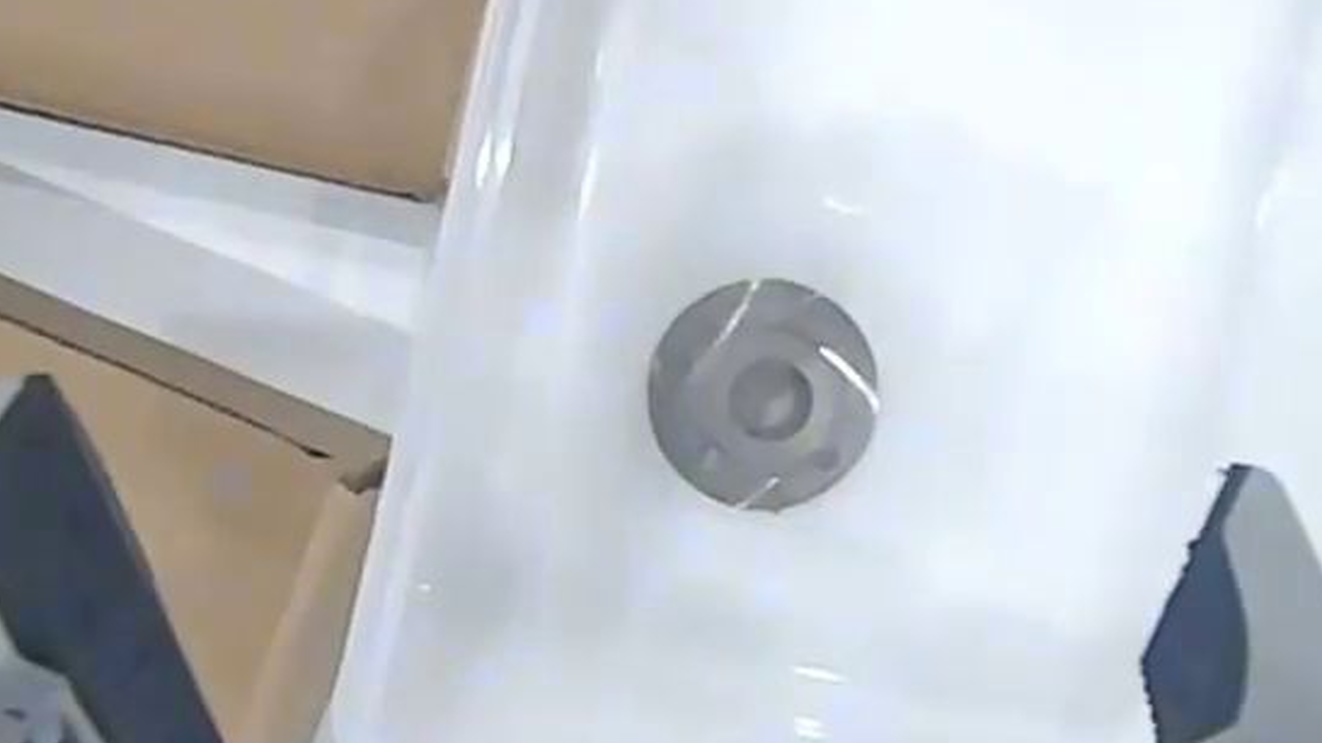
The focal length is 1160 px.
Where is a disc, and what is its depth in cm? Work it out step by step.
Position in the image: (763, 398)
Edges: (660, 447), (865, 344)
Span in pixels = √((865 - 660)² + (447 - 344)²) = 229 px
True span ≈ 5.3 cm
Distance = focal length × true span / span in pixels = 1160 × 5.3 / 229 = 26.8 cm
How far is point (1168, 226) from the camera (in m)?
0.280
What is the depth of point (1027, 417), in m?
0.285
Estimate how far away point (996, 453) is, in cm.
28.6
